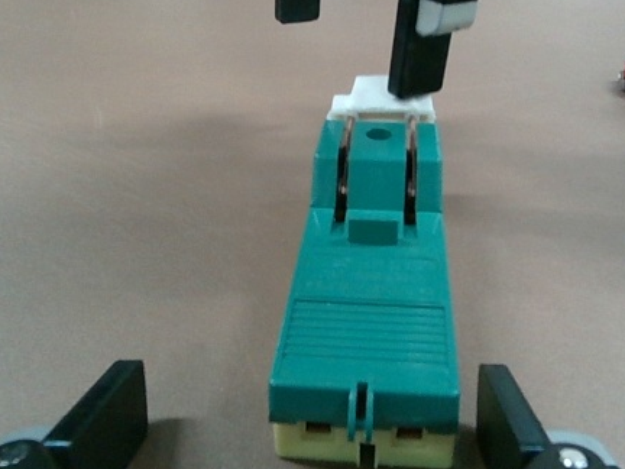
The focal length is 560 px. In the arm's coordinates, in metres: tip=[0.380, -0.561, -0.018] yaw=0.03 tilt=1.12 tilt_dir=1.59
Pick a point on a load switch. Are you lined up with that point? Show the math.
Load switch: pixel (366, 294)
Where the gripper would land, going straight down: (313, 396)
Gap right in the picture ≈ 0.015 m
Gap up in the picture ≈ 0.001 m
Picture right, in the arm's axes = (cos(yaw), sin(yaw)) = (cos(0.03), sin(0.03)) = (1.000, 0.030)
Picture up, in the arm's axes = (-sin(yaw), cos(yaw)) = (-0.030, 1.000)
Move = gap right × picture right + gap up × picture up = 0.015 × (1.000, 0.030) + 0.001 × (-0.030, 1.000) = (0.015, 0.001) m
Goal = tip + move = (0.380, -0.561) + (0.015, 0.001) = (0.395, -0.560) m
Distance to move = √(0.015² + 0.001²) = 0.015 m
Lined up (within 0.02 m)? 0.015 < 0.02, so yes
